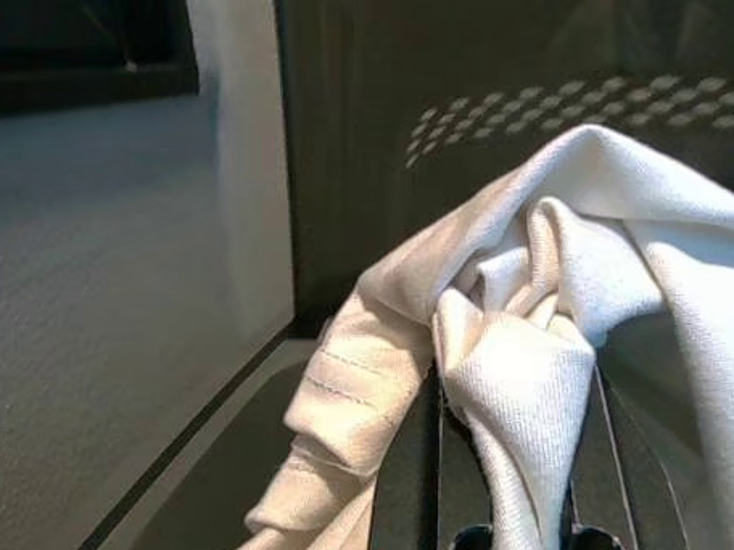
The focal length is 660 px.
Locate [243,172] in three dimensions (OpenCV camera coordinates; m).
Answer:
(-0.119, -0.100, 0.648)

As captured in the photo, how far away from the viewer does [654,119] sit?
1.108ft

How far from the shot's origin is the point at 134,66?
1.732 feet

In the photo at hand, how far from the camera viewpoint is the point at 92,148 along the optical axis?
0.48 metres

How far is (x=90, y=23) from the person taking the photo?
48.7 centimetres

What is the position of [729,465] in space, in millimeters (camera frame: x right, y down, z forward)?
(46, 24, 80)

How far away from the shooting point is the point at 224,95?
60.8cm

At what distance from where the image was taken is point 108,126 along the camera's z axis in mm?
490

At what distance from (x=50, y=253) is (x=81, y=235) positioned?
0.03m

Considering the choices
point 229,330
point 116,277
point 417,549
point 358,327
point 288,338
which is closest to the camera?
point 417,549

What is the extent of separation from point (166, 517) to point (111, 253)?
27.5cm

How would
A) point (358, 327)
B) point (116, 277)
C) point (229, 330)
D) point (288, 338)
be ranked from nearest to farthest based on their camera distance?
point (358, 327), point (288, 338), point (116, 277), point (229, 330)

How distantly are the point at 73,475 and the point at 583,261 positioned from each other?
0.48 m

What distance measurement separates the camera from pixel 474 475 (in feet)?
0.24

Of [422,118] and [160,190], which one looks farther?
[160,190]

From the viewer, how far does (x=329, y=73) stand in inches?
15.50

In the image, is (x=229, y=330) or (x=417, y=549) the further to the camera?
(x=229, y=330)

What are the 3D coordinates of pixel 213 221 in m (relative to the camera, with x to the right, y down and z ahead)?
(-0.141, -0.051, 0.620)

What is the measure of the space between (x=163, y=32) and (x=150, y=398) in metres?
0.29

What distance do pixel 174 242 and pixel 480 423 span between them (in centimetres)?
53.0

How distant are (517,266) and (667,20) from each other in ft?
0.95

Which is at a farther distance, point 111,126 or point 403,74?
point 111,126

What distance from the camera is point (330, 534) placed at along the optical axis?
0.322 feet
